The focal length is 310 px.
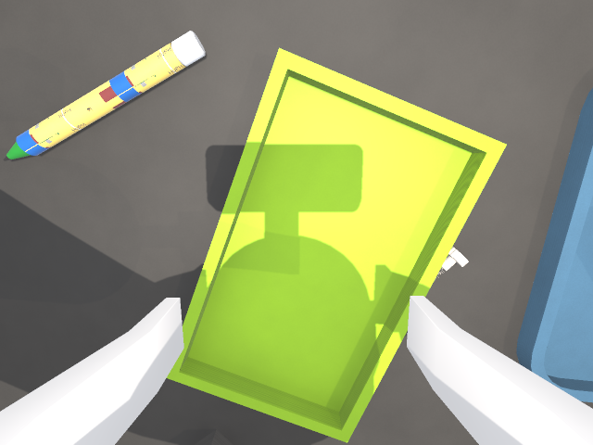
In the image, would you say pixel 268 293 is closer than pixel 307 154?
No

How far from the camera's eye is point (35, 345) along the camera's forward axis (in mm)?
221

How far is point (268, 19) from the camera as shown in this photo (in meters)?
0.171

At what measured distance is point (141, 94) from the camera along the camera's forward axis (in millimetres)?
182

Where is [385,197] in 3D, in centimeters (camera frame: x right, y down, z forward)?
(5.4, -1.5, 18.8)

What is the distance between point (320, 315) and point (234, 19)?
18.5 cm

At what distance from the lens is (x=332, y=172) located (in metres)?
0.185

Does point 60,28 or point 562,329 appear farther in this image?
point 562,329

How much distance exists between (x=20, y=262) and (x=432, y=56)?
0.949 feet

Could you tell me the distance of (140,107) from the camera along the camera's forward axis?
18.4 cm

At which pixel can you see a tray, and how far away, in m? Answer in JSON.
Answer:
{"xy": [326, 246], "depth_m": 0.195}

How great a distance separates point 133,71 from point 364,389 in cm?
23.3

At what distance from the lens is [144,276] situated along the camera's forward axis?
0.207m

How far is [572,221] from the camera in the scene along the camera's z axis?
17.6 cm

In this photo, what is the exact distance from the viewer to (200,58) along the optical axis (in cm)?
17.7

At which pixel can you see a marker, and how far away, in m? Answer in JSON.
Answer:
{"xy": [108, 96], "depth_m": 0.171}

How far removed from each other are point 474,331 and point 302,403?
0.128 m

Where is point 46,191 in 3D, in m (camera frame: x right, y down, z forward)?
(-0.159, -0.020, 0.197)

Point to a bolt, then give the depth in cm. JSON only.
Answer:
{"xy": [452, 260], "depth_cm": 18.8}
